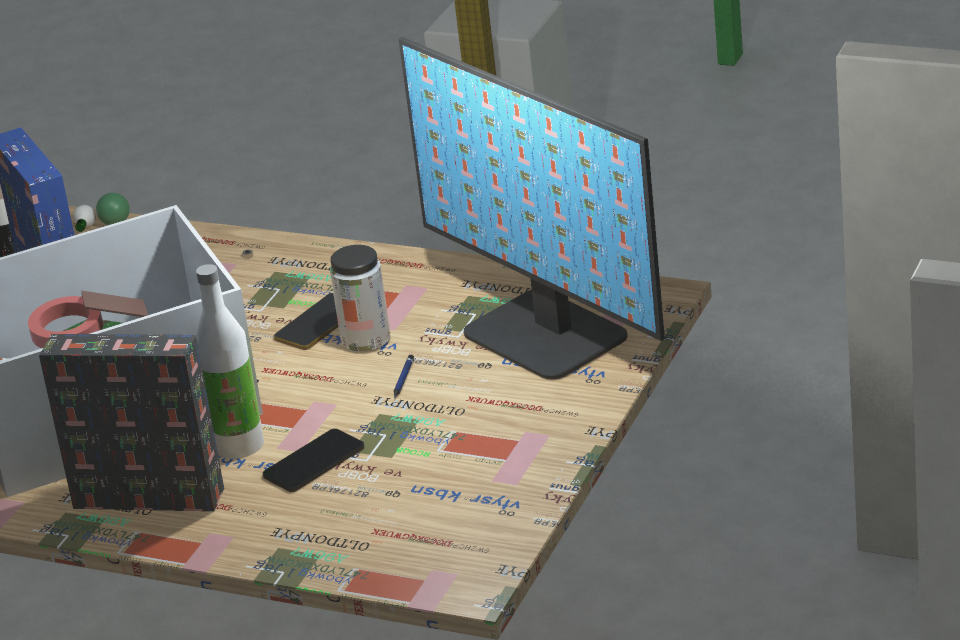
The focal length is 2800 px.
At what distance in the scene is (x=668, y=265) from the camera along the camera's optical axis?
19.285 feet

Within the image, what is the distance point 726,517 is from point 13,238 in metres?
1.43

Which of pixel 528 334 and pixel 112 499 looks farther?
pixel 528 334

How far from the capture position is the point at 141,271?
14.247 feet

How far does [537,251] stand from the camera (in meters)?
4.21

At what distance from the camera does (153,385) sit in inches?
153.16

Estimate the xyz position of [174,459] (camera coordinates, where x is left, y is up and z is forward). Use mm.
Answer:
(432, -197, 3953)

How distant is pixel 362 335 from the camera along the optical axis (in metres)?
4.29

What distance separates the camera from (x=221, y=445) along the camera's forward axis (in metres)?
4.10

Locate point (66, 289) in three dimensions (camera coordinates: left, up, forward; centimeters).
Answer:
(63.6, 4.7, 430.3)

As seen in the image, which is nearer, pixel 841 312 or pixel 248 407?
pixel 248 407

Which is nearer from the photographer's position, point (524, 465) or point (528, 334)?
point (524, 465)

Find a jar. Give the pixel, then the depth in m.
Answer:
(359, 298), 4.258 m

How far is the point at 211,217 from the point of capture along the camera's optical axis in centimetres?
626.9

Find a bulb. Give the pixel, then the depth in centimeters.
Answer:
(83, 217), 472.5 centimeters

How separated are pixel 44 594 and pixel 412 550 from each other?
4.759 feet

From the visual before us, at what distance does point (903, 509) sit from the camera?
15.997ft

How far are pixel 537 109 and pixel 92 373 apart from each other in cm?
74.7

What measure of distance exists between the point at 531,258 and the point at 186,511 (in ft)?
2.17
